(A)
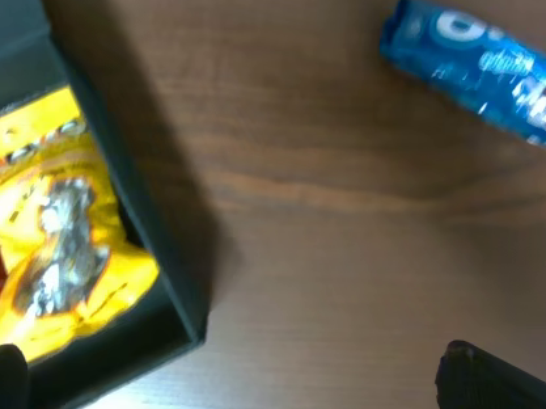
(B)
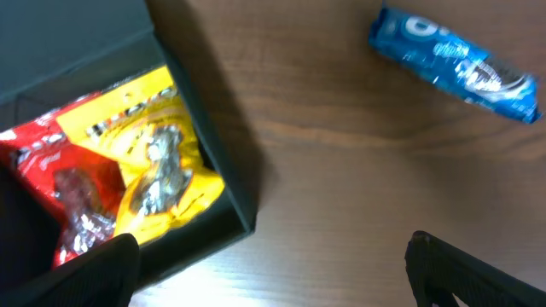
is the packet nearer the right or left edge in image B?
Right.

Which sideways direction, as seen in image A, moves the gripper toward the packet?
Right.

